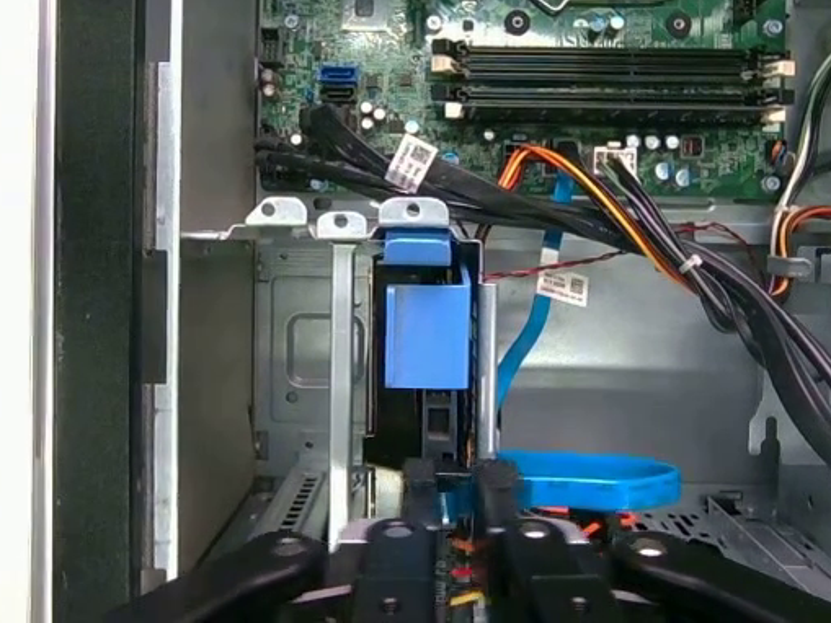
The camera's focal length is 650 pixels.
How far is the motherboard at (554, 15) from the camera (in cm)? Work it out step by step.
Actual size ≈ 24.7 cm
Opposite edges: (262, 8), (786, 21)
Apparent size = √((786 − 262)² + (21 − 8)²) = 524 px
Depth = focal length × actual size ÷ apparent size = 650 × 24.7 ÷ 524 = 30.6 cm
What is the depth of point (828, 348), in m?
0.241
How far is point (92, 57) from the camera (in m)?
0.147
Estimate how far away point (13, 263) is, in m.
0.328
